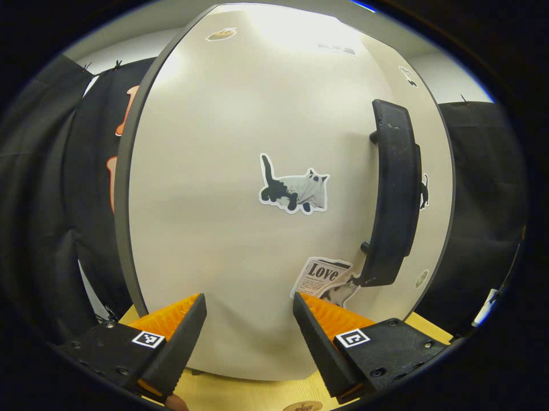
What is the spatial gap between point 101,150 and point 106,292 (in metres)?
0.704

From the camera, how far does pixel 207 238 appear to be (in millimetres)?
150

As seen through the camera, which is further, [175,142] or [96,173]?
[96,173]

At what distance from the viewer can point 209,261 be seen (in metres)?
0.152

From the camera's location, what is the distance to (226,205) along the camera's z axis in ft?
0.490

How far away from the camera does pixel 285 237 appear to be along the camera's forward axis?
155 millimetres

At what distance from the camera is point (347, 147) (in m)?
0.153

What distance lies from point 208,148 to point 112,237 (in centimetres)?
70.2

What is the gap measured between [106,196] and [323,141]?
0.738m

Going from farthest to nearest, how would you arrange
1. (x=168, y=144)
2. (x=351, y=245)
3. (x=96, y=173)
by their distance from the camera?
1. (x=96, y=173)
2. (x=351, y=245)
3. (x=168, y=144)

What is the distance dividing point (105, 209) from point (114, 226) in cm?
8.3

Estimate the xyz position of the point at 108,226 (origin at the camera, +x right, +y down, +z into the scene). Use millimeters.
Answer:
(-634, 93, 488)

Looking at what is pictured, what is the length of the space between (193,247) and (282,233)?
82 millimetres

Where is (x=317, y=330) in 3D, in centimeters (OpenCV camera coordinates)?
(3.2, 9.0, 9.0)

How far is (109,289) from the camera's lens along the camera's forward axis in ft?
1.555

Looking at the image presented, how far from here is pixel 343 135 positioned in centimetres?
15.2

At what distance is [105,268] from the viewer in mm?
479

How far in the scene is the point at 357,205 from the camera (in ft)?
0.518

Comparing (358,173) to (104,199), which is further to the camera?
(104,199)

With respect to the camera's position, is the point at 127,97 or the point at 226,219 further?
the point at 127,97

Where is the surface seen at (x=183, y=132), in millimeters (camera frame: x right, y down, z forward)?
(-81, -78, 140)

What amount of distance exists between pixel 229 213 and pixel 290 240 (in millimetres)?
59

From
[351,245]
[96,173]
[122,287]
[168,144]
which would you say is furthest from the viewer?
[122,287]
